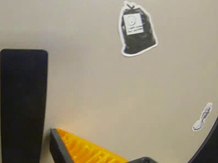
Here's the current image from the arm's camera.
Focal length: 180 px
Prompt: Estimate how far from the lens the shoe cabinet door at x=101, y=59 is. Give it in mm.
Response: 141 millimetres

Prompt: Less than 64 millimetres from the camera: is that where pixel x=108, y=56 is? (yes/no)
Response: no

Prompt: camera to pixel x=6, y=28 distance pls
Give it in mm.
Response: 102 millimetres

